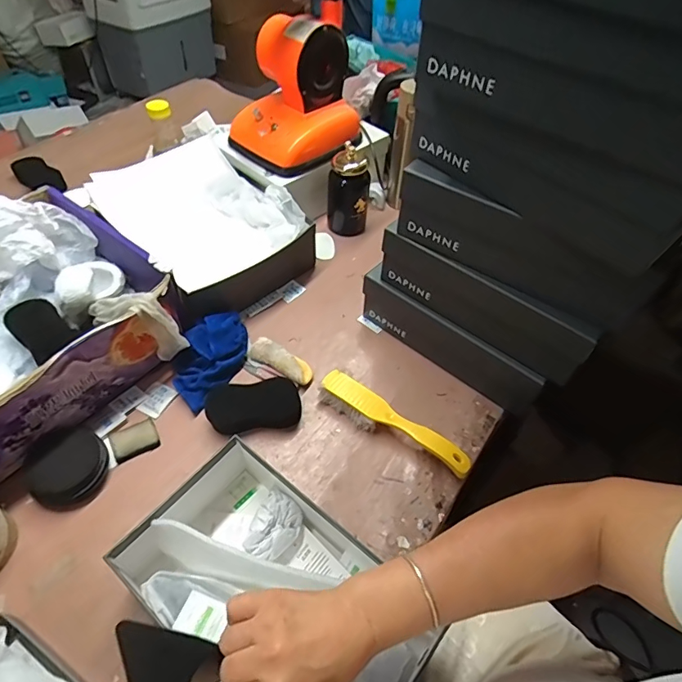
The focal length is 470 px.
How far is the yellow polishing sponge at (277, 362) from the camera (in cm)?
71.5
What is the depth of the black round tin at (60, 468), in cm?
59.5
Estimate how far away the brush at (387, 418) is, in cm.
64.0
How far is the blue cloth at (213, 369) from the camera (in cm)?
69.1
